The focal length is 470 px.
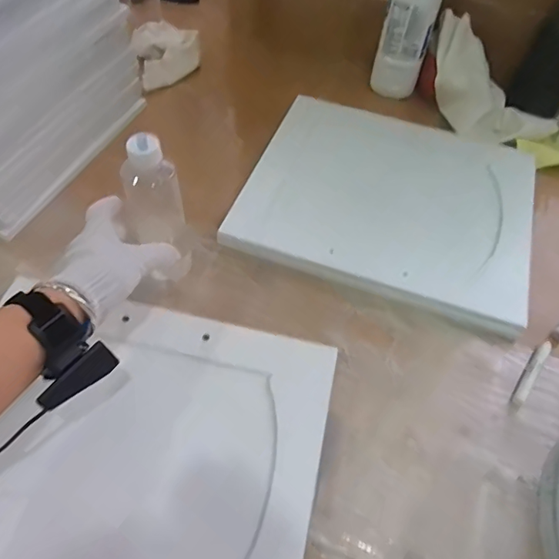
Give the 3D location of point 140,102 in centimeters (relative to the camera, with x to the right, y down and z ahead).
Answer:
(-22.9, -29.2, 77.2)

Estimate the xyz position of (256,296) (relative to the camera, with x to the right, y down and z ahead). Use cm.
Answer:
(-2.9, 2.1, 58.9)

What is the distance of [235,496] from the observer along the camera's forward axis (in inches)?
17.46

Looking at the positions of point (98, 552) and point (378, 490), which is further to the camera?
point (378, 490)

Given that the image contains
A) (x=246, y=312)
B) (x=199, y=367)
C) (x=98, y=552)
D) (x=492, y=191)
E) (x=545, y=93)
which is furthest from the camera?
(x=545, y=93)

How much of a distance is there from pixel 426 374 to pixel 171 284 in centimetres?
32.4

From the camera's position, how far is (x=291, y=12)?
2.995 feet

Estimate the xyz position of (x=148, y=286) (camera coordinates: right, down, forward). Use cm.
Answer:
(-16.5, 0.8, 58.7)

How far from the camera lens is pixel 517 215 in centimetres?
65.1

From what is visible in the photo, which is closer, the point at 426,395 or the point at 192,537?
the point at 192,537

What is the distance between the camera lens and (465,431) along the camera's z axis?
0.499 m

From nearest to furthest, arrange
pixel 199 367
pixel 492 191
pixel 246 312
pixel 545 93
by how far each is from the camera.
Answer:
pixel 199 367 → pixel 246 312 → pixel 492 191 → pixel 545 93

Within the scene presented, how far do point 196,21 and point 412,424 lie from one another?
3.155 ft

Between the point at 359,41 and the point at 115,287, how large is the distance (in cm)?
72.4

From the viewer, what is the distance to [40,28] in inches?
21.48

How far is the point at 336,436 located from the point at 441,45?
25.60 inches

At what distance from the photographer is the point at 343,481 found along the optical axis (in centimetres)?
46.6

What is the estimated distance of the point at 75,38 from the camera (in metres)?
0.596

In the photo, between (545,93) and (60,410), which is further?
(545,93)

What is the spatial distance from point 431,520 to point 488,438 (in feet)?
0.366

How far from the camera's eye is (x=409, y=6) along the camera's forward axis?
2.400 ft

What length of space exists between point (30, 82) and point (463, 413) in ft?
2.055

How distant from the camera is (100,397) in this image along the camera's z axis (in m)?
0.488
